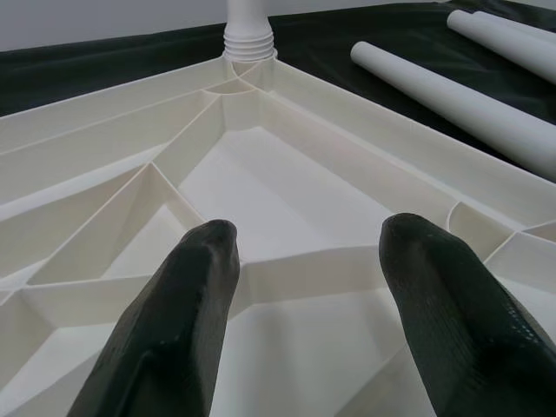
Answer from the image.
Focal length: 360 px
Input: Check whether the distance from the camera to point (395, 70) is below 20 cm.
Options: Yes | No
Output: No
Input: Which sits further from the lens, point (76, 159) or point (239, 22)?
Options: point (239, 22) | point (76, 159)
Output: point (239, 22)
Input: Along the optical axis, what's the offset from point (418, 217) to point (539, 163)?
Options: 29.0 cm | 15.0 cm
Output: 15.0 cm
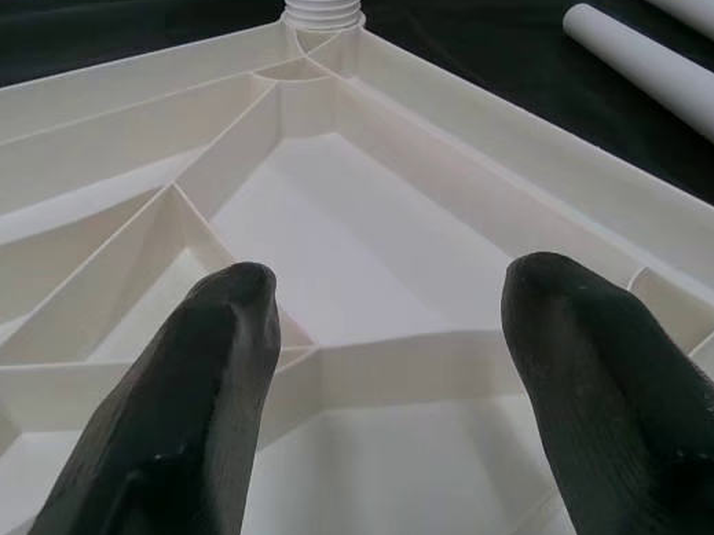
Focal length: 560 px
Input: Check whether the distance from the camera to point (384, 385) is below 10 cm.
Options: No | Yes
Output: No
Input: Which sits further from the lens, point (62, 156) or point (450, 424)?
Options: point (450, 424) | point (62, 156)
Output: point (62, 156)
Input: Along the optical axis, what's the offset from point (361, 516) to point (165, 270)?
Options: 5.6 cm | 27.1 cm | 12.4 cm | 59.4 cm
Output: 5.6 cm
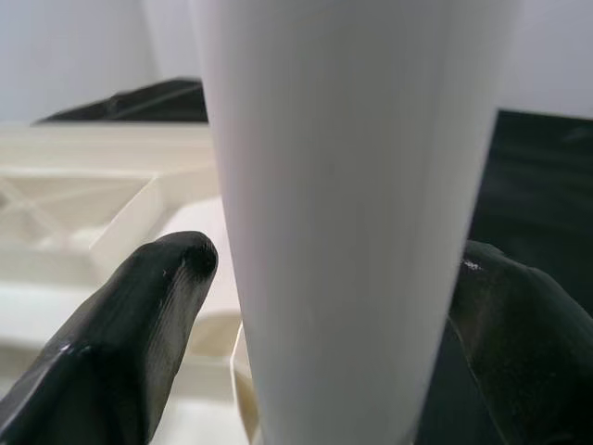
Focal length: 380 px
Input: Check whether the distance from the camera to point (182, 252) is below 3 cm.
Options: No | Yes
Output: No
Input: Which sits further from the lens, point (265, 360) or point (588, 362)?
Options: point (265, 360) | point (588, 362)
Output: point (265, 360)
